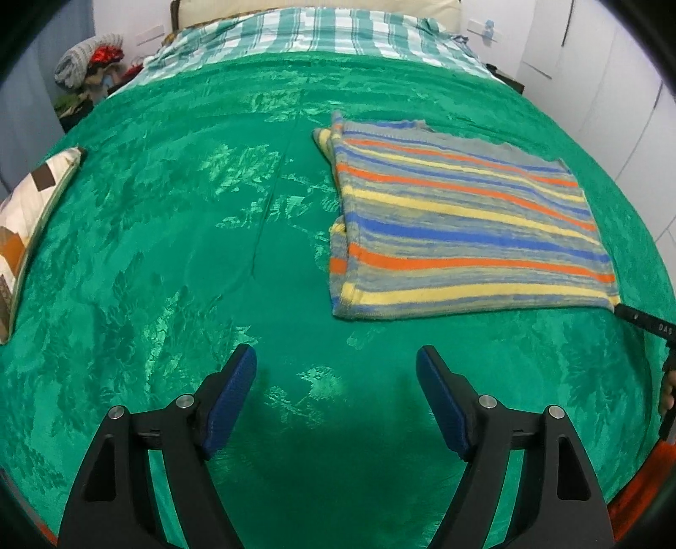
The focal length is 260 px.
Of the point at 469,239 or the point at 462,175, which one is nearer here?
the point at 469,239

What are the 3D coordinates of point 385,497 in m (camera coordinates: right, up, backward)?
(0.032, -0.136, -0.120)

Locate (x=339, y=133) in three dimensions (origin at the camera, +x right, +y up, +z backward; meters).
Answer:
(0.005, 0.170, -0.268)

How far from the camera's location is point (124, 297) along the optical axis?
180 mm

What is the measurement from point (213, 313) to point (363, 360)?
0.376 feet

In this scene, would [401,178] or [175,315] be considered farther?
[401,178]

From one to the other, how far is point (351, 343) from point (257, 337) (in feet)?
0.212

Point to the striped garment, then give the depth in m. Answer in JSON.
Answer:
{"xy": [456, 237], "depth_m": 0.203}

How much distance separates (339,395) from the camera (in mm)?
156

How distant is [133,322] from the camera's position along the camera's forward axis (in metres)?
0.169

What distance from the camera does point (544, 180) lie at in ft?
0.924

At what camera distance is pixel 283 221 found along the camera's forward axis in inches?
8.83

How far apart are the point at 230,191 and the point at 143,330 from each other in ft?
0.525

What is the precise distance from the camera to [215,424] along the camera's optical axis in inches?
2.73

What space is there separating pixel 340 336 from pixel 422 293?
0.065m

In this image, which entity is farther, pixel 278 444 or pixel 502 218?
pixel 502 218

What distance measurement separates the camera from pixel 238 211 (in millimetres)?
230

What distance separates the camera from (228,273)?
198mm
